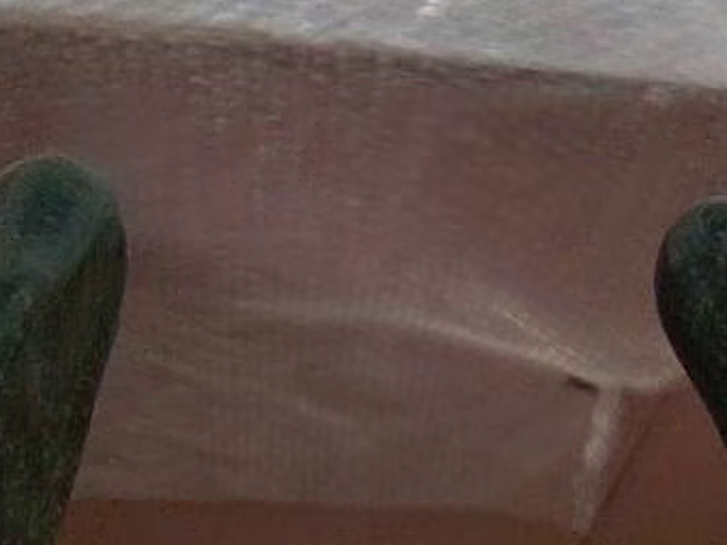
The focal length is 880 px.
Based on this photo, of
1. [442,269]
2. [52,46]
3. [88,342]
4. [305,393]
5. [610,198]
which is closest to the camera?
[88,342]

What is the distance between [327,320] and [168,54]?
0.251 metres

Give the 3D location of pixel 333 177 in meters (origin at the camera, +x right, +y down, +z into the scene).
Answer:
(-0.017, -0.051, 0.458)

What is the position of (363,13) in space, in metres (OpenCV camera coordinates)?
(0.000, -0.112, 0.365)

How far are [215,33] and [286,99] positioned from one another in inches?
2.06

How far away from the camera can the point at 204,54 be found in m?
0.381

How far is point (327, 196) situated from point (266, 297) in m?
0.117

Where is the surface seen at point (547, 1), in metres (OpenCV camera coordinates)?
(0.079, -0.117, 0.367)

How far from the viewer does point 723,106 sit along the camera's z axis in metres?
0.401

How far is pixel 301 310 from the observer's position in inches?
22.74

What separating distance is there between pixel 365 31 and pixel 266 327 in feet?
0.925

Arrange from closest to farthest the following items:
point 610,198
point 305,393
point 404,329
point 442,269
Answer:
1. point 610,198
2. point 442,269
3. point 404,329
4. point 305,393

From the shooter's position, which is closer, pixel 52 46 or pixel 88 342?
pixel 88 342

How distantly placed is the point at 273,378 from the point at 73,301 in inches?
22.83

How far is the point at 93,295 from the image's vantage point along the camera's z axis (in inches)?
3.53

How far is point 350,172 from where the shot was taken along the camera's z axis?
0.454m

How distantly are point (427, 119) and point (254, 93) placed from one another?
0.278 feet

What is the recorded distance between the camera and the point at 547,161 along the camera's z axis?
1.434 ft

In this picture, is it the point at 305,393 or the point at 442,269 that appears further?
the point at 305,393

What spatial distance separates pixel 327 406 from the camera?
682 millimetres

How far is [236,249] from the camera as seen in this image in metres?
0.524

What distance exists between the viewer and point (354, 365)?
25.09 inches
